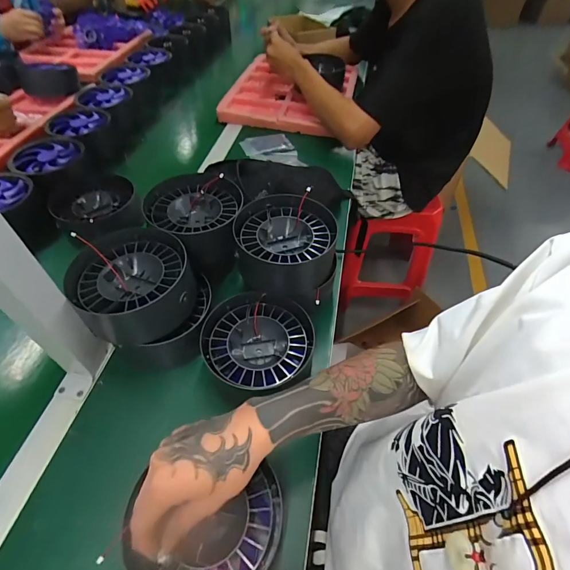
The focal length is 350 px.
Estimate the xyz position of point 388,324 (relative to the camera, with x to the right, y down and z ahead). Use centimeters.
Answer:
(39.9, 15.1, 134.6)

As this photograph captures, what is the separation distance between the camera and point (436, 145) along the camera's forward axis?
1.060 metres

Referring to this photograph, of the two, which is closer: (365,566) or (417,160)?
(365,566)

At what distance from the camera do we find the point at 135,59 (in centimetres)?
114.7

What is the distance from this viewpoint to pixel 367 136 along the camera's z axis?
850 mm

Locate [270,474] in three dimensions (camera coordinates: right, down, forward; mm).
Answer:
(-14, 190, 351)

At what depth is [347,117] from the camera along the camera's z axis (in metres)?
0.771

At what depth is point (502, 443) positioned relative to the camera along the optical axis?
0.229 m

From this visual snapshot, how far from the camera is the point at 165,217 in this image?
503 millimetres

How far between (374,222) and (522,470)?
3.327ft

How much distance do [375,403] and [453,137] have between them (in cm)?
100.1

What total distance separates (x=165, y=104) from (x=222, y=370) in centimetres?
100.5

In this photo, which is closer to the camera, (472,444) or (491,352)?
(472,444)

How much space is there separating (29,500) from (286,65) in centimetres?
105.5

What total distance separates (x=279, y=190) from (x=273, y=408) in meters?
0.396

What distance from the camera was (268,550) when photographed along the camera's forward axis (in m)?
0.312

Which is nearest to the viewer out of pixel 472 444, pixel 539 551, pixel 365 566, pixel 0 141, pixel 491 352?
pixel 539 551

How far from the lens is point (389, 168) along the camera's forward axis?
1.046 m

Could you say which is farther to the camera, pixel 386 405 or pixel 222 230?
pixel 222 230

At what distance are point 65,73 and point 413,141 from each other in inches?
41.26

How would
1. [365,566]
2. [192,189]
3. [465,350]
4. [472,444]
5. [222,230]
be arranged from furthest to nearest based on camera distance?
1. [192,189]
2. [222,230]
3. [365,566]
4. [465,350]
5. [472,444]

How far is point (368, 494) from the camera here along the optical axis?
0.371 m

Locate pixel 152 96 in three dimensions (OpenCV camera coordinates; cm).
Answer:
(-39.6, -56.5, 104.8)
